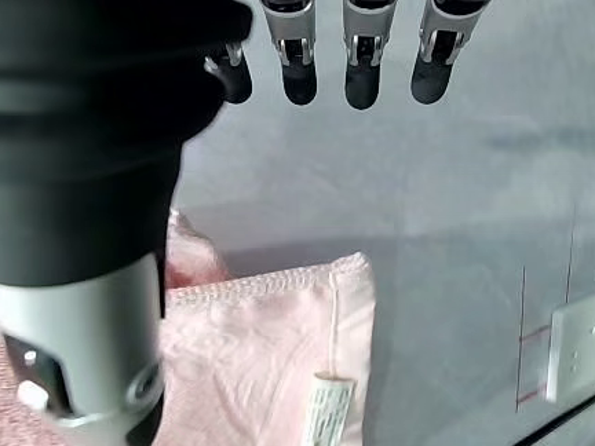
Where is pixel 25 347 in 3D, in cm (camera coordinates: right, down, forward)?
(-4.0, 1.8, 6.8)

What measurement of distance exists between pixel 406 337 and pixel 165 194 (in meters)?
0.24

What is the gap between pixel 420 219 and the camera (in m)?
0.26

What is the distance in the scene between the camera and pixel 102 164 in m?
0.06

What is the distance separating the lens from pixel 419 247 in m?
0.27

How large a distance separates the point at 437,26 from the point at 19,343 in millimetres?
127

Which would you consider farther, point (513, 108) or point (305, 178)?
point (513, 108)

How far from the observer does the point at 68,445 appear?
163 mm

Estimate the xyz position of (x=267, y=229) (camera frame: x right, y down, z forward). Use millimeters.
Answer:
(-14, 3, 215)

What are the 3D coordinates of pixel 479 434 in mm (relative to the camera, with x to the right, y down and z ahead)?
(145, 167, 341)

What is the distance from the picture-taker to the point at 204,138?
0.19m

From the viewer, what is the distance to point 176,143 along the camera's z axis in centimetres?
6.8

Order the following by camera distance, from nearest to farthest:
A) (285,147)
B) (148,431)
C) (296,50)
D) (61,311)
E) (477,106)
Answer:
(61,311) → (148,431) → (296,50) → (285,147) → (477,106)

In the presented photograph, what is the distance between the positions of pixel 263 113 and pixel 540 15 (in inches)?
8.17

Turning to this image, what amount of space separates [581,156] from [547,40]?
10.0 centimetres

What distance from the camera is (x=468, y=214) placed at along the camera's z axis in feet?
0.92

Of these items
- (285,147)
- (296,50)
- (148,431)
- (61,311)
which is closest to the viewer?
(61,311)

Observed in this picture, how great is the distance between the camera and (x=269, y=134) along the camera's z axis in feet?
0.67

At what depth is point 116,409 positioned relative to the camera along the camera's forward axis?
76mm

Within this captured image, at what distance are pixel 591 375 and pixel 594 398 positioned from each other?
0.03 m

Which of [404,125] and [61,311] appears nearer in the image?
[61,311]

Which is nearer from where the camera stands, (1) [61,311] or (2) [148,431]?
(1) [61,311]

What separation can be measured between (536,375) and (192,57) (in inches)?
15.78
